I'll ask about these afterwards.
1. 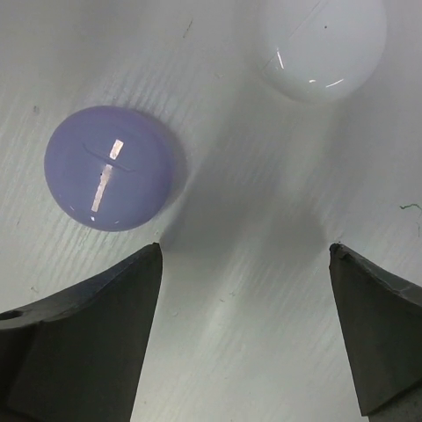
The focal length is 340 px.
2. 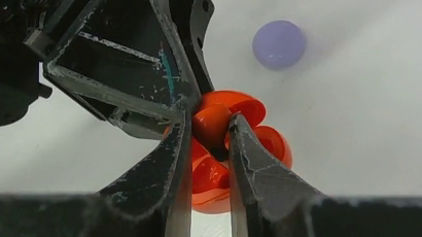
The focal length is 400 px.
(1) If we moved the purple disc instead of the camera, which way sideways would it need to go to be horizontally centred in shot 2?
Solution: left
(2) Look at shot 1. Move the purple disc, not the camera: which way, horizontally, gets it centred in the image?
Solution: right
